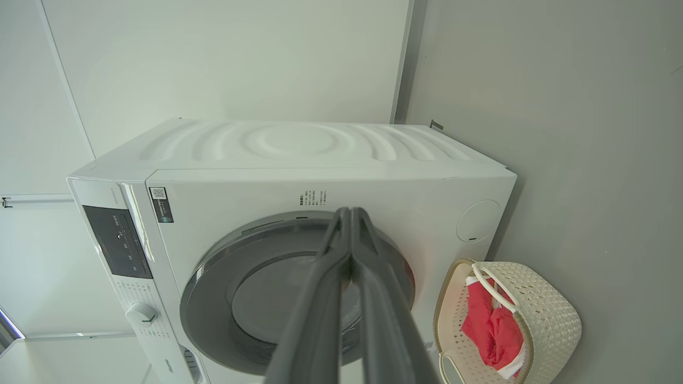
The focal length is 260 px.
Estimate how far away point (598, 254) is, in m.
0.41
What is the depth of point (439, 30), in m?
0.86
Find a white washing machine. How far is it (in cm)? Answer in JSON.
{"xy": [209, 200], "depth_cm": 42.0}
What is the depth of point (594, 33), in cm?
41.0
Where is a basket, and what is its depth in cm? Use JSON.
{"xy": [544, 313], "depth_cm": 41.3}
